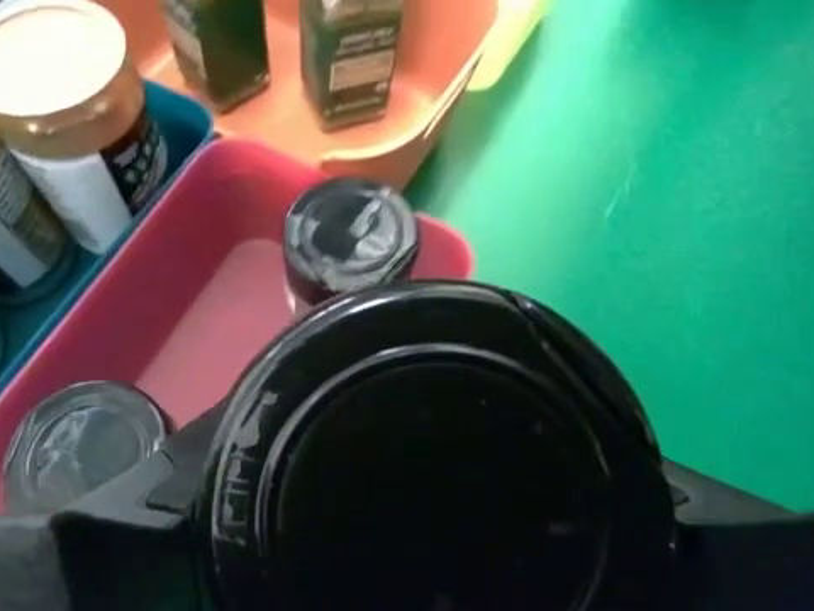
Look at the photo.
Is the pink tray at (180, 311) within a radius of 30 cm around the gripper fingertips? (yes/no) yes
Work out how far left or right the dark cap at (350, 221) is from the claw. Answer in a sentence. The left/right gap between the gripper fingers and the dark cap at (350, 221) measures 0.3 cm left.
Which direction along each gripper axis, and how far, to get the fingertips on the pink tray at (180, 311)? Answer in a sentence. In the end effector's frame, the offset from the fingertips to the pink tray at (180, 311) is 8.3 cm left, 3.7 cm down and 15.7 cm forward.
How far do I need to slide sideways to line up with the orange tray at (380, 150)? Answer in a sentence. The horizontal offset in the image from the tool tip to the orange tray at (380, 150) is 1.1 cm right.
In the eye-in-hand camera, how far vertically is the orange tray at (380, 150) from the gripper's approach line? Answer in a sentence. Relative to where the jaws point in the wrist view, the orange tray at (380, 150) is 4.1 cm up.
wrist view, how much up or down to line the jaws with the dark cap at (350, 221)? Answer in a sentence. Aligning the fingers with the dark cap at (350, 221), as seen in the wrist camera, takes a vertical move of 2.2 cm up.
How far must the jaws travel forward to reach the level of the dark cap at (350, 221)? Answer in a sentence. Looking down the gripper's axis, the fingertips are behind the dark cap at (350, 221) by 7.7 cm.
